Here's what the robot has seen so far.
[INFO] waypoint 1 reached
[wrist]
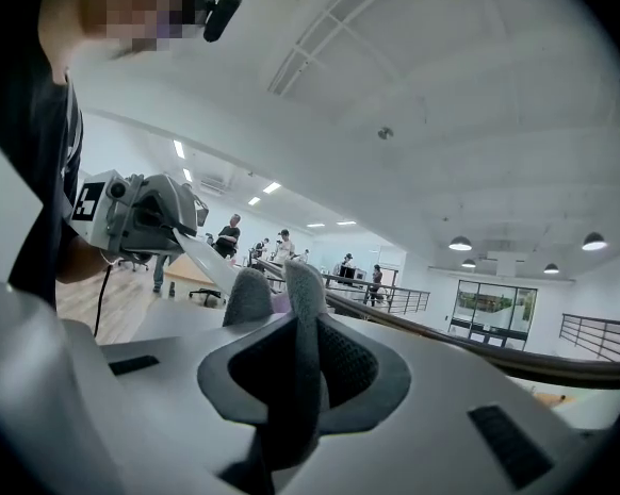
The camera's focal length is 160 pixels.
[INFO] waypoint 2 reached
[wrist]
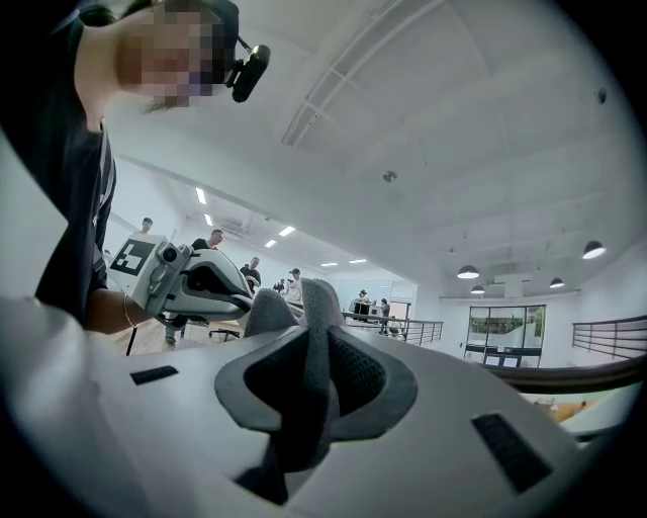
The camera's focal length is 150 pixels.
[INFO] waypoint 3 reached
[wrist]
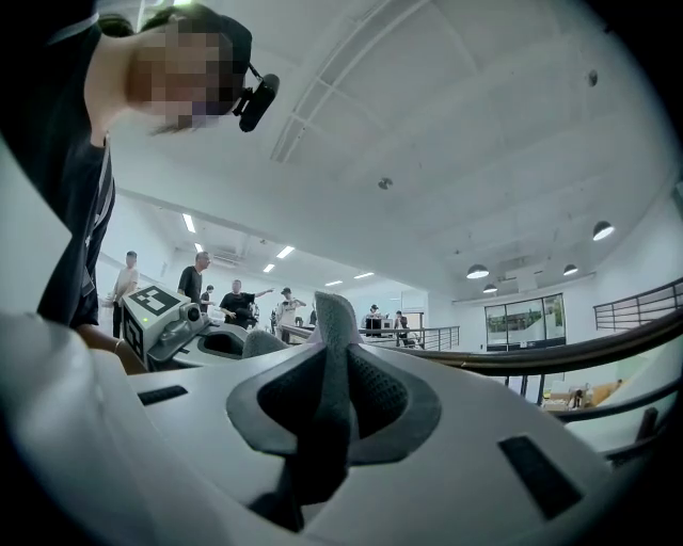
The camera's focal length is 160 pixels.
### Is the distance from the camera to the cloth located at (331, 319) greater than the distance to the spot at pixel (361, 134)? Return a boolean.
False

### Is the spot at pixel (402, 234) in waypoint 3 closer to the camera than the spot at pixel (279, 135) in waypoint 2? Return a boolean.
False

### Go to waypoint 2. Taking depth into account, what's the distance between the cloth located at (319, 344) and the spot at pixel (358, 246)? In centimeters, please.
Approximately 302 centimetres

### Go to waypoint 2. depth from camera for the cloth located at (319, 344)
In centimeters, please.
Approximately 10 centimetres

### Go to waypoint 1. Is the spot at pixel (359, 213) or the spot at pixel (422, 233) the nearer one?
The spot at pixel (359, 213)

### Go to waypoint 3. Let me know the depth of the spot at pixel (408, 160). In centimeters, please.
Approximately 230 centimetres

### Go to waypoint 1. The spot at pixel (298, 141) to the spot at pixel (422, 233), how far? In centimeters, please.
Approximately 463 centimetres

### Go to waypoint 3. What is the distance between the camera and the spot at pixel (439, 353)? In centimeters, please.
Approximately 55 centimetres

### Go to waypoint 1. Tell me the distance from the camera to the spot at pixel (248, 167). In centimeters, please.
Approximately 202 centimetres

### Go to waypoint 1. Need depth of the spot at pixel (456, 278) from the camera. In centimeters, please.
Approximately 543 centimetres

